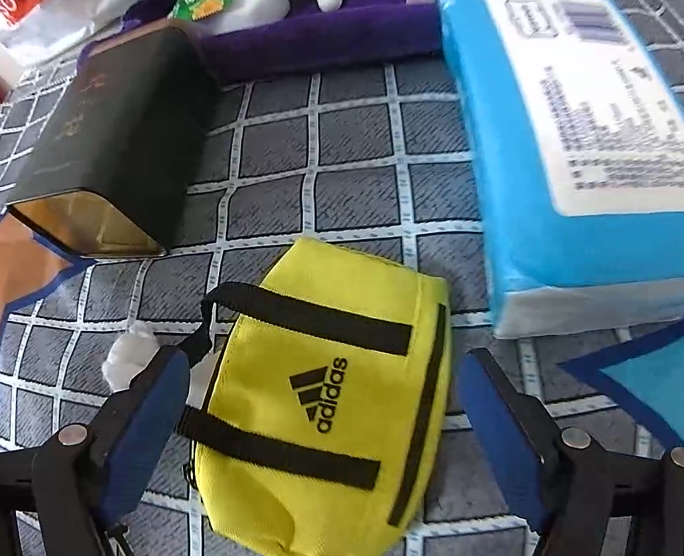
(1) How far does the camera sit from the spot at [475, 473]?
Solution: Around 0.127 m
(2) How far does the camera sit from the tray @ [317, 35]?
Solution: Around 0.192 m
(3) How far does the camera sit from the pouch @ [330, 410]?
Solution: Around 0.124 m
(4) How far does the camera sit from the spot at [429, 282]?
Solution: Around 0.143 m
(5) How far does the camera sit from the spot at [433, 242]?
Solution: Around 0.165 m
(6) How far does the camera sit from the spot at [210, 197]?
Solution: Around 0.201 m
